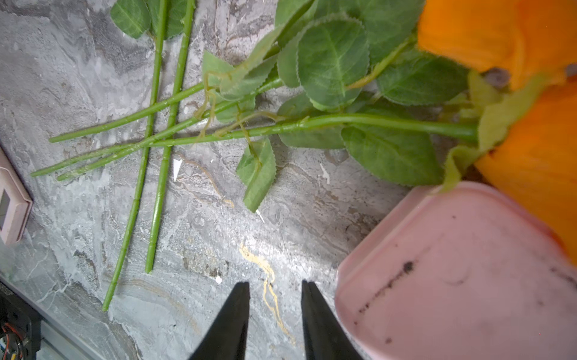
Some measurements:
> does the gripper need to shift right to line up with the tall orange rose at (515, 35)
yep
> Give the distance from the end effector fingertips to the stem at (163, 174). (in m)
~0.138 m
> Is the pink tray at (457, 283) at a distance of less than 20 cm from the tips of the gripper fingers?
yep
